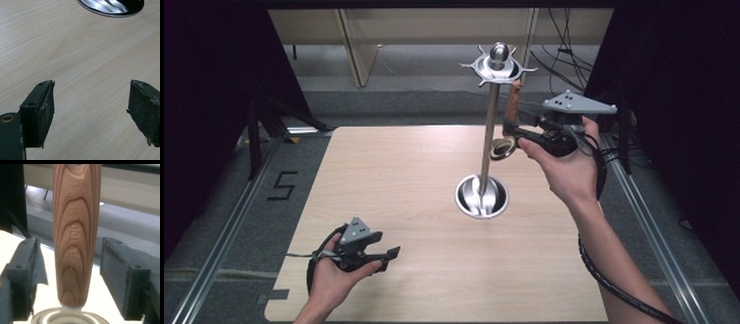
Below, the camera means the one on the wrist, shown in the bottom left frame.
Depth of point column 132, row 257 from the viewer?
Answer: 0.09m
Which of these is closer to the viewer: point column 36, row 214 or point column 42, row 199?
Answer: Point column 36, row 214
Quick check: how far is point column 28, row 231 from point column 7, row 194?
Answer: 0.45m
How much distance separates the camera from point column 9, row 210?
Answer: 1.52m
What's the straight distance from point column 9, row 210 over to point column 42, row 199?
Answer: 0.91m
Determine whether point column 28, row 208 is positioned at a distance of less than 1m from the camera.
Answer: No
